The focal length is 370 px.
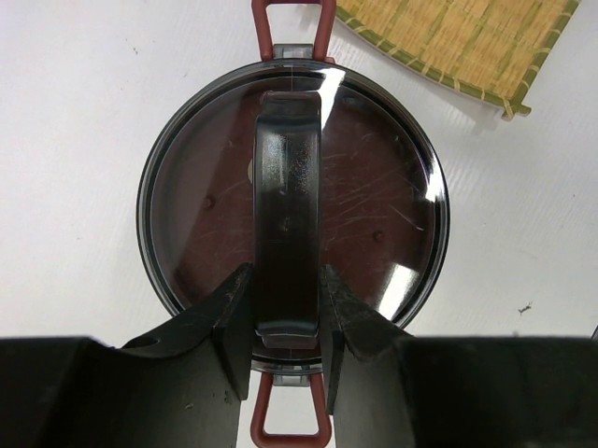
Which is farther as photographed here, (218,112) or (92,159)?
(92,159)

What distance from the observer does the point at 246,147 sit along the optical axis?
172mm

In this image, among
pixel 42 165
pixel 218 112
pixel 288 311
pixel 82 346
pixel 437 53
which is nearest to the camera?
pixel 82 346

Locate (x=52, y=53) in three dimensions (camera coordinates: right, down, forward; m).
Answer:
(-0.227, -0.160, 0.329)

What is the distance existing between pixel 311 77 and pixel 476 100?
0.23 m

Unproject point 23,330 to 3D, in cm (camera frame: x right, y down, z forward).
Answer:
(-27.2, 9.9, 35.4)

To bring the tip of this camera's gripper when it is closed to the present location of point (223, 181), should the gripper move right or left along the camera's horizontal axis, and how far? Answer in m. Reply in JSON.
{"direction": "left", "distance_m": 0.032}

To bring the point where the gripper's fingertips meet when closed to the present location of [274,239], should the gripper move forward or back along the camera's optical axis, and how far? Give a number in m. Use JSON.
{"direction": "back", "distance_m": 0.021}

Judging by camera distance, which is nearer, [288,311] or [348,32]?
[288,311]

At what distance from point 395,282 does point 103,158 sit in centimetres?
29.6

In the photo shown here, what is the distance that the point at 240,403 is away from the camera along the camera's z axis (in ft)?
0.32

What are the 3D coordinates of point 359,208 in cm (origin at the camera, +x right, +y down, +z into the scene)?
(2.7, -1.0, 17.4)

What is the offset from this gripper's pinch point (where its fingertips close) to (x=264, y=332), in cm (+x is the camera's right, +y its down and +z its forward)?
(-0.8, 2.2, -1.4)

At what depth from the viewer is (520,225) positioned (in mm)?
338

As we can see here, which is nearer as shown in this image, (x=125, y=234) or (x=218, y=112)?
(x=218, y=112)

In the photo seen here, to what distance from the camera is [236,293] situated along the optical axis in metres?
0.11

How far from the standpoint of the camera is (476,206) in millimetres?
337

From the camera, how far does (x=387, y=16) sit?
31.5cm

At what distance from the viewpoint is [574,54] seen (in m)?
0.32

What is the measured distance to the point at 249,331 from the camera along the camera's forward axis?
11.4 cm

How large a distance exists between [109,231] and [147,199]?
0.678 ft

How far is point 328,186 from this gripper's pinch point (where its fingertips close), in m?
0.05

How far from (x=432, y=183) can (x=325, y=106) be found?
0.194 ft

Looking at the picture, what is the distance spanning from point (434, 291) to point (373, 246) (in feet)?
0.65

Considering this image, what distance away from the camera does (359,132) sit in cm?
16.7

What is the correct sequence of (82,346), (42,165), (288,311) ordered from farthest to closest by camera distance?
(42,165), (288,311), (82,346)

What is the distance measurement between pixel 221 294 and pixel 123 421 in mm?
65
